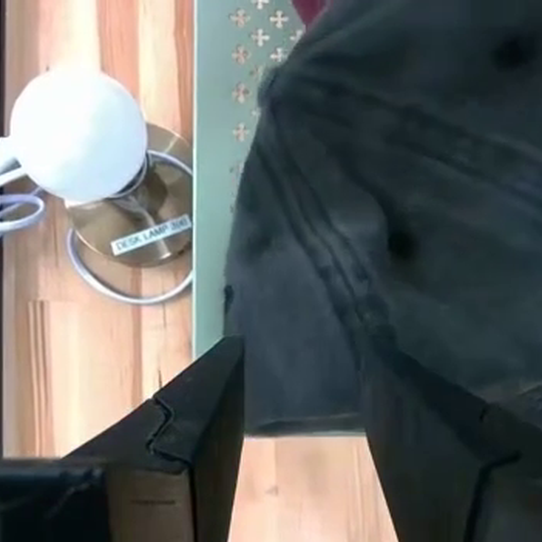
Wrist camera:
I'm trying to aim at the white desk lamp located at (84, 139) — tell me the sideways and up/down shift. Report lengths in cm. Count right and down as positive.
[-8.5, -4.0]
Quick check: fingertips to the white desk lamp located at (84, 139), along the approach axis, how far? Report lengths in cm.
12.3
